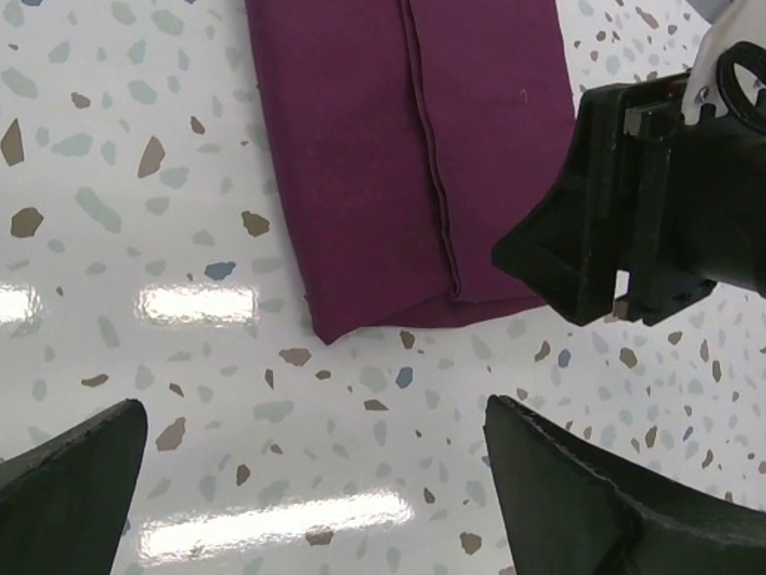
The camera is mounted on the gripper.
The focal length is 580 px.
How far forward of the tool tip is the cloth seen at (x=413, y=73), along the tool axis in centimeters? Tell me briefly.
Roughly 28.8 cm ahead of the tips.
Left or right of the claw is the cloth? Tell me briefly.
I'm going with right.
